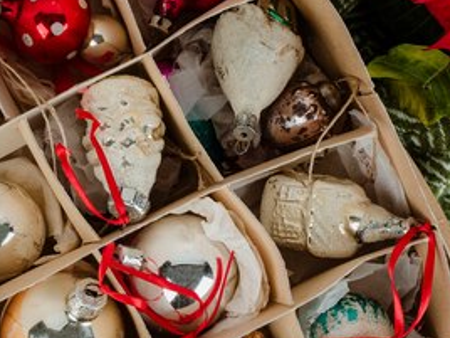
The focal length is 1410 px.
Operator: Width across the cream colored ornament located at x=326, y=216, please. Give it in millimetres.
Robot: 37
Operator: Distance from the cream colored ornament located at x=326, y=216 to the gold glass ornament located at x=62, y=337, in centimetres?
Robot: 13.7
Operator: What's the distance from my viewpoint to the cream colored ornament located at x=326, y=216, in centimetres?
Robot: 66.6
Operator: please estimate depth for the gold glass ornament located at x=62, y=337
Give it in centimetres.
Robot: 65.0
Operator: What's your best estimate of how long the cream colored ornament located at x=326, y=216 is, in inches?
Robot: 2.7
